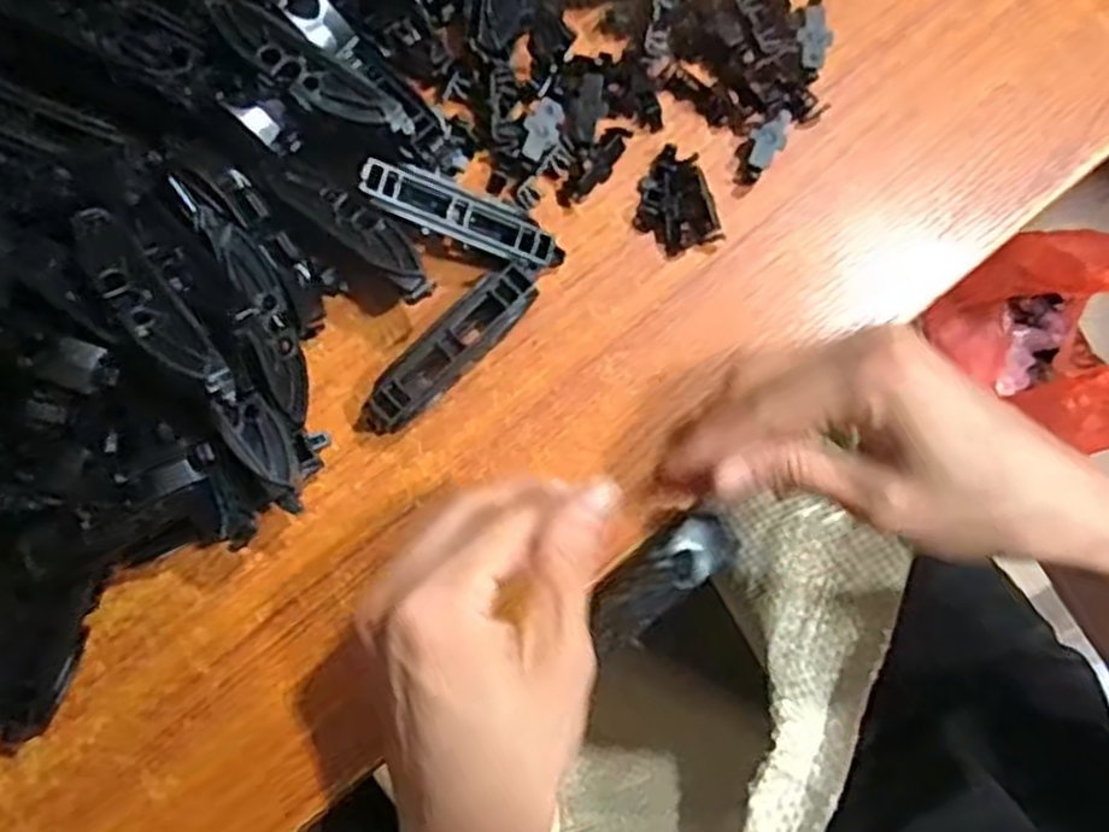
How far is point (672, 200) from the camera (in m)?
0.35
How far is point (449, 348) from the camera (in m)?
0.33
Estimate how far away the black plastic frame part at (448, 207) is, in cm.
33.8
